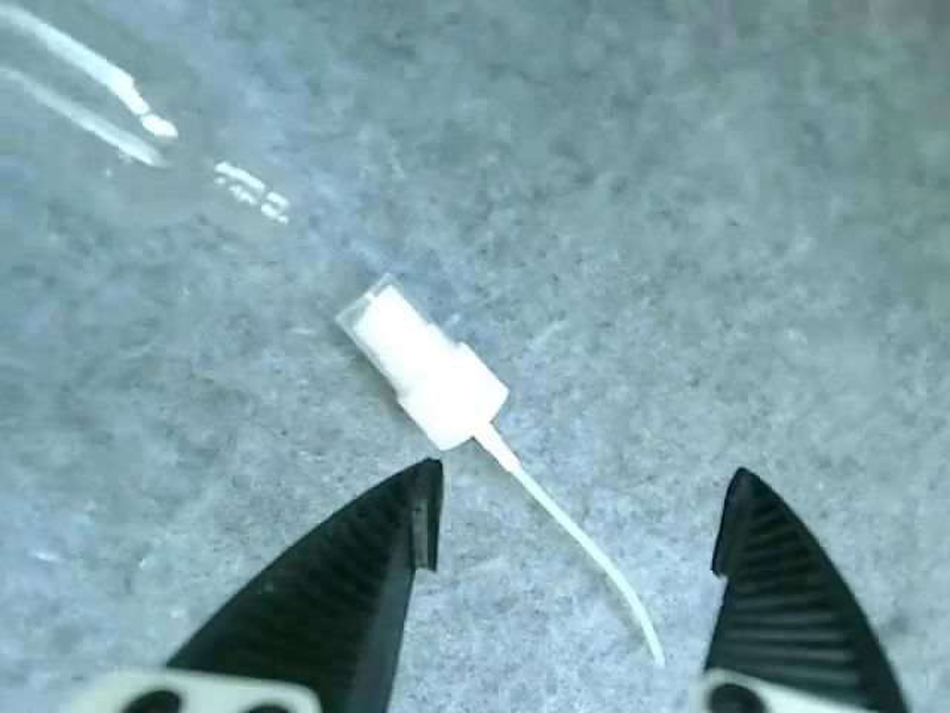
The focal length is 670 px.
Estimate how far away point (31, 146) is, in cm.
15.1
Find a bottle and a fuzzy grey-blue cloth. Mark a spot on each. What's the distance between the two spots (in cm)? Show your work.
Bottle: pixel (110, 125), depth: about 15.2 cm
Fuzzy grey-blue cloth: pixel (671, 208), depth: about 16.9 cm
Gap in the image plane: about 13.2 cm
Depth gap = 16.9 - 15.2 = 1.7 cm
Straight-line distance = sqrt(gap in the image plane^2 + depth gap^2) = sqrt(13.2^2 + 1.7^2) = 13.3 cm
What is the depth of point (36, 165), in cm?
15.3
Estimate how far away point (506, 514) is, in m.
0.189
